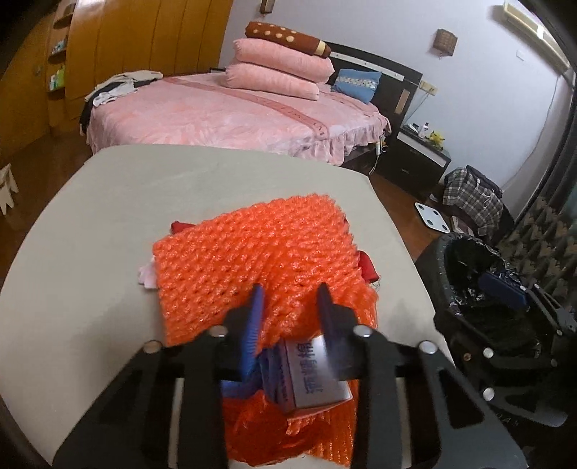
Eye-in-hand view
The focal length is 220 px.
| the surface at [137, 167] camera distance | 29.1 cm |
| proximity winner the surface at [312, 364] vs the surface at [459, 107] | the surface at [312, 364] |
| the surface at [438, 269] z-depth | 26.0 cm |
| the surface at [324, 74] or the surface at [210, 320] nearer camera | the surface at [210, 320] |
| the surface at [312, 364] to the surface at [438, 269] dist | 25.5 cm |
| depth at the surface at [453, 249] | 34.4 cm |
